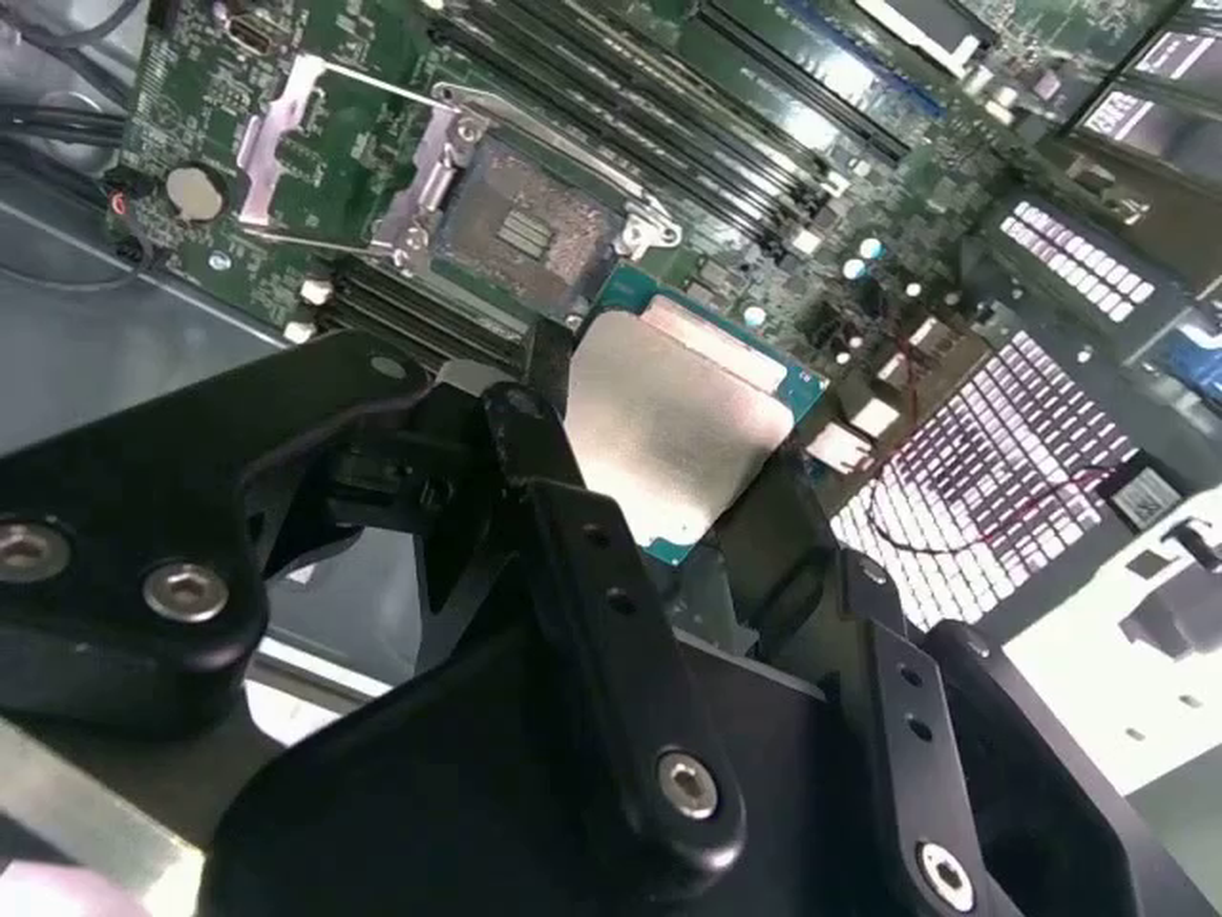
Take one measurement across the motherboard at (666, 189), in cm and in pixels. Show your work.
True size: about 32.4 cm
Edge pixels: (144, 189), (1009, 189)
Size in the image = 1009 - 144 = 865 px
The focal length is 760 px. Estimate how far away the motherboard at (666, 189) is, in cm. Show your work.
Depth = focal length * true size / size in the image = 760 * 32.4 / 865 = 28.5 cm
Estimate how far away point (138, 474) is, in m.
0.068
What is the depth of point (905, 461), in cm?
29.1
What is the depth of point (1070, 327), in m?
0.240
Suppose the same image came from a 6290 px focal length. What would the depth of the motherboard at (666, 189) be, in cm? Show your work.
Depth = focal length * true size / size in the image = 6290 * 32.4 / 865 = 235.6 cm
